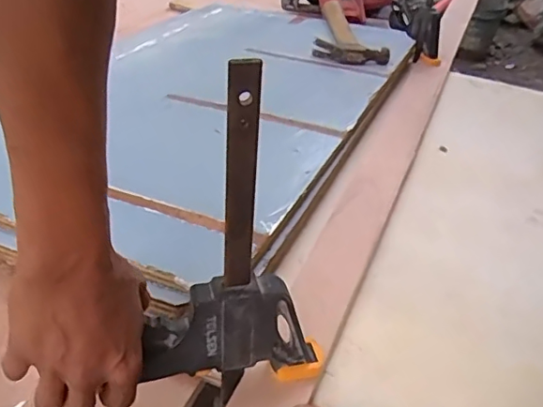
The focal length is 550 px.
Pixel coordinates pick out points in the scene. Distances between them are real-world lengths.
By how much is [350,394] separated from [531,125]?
677mm

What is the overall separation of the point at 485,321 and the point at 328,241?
0.571 ft

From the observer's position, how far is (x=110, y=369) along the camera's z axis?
0.34 metres

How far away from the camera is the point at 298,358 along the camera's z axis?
1.409 ft

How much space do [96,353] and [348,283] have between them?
281 mm

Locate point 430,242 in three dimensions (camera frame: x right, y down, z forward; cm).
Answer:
(18.4, 4.5, 63.1)

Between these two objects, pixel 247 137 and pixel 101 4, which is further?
pixel 247 137

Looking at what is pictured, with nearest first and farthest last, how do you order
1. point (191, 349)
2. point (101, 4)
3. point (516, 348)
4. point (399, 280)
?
point (101, 4) → point (191, 349) → point (516, 348) → point (399, 280)

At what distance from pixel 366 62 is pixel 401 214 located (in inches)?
14.89

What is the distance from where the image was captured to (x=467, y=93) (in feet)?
3.29

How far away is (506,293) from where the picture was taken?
1.884 ft

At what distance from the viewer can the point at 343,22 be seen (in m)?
1.10

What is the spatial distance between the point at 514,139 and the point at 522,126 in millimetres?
67

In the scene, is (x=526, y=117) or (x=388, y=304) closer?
(x=388, y=304)

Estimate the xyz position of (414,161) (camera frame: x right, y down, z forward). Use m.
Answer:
(0.203, -0.059, 0.774)

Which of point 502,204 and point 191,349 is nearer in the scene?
point 191,349

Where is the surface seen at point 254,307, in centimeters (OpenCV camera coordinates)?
(-1.2, 7.2, 37.9)

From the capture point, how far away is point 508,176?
2.545 ft

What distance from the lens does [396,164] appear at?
756mm

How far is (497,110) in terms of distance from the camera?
3.172ft

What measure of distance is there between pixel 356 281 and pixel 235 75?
311mm

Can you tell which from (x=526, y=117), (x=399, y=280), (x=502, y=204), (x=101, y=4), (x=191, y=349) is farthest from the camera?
(x=526, y=117)

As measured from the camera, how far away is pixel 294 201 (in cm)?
58.7
